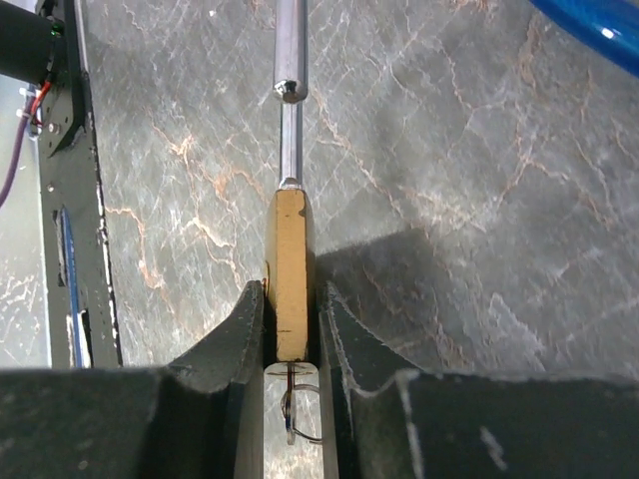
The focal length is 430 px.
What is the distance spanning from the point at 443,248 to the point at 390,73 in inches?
2.79

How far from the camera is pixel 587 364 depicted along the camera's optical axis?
0.12 metres

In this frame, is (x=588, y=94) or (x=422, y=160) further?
(x=422, y=160)

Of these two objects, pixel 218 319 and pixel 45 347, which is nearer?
pixel 218 319

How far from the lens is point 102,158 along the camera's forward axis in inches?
13.13

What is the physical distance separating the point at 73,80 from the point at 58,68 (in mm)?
36

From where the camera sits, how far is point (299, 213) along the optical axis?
0.410 ft

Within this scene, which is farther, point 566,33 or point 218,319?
point 218,319

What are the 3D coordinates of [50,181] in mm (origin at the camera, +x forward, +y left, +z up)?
(391, 253, 55)

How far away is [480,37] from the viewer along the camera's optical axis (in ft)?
0.48

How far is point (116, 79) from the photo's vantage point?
329mm

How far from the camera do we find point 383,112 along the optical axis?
0.17 metres

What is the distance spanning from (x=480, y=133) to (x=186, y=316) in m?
0.18

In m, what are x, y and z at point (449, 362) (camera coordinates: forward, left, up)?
(0.143, -0.042, -0.040)

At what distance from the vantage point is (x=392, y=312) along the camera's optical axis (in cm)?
15.8

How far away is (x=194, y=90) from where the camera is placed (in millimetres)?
255
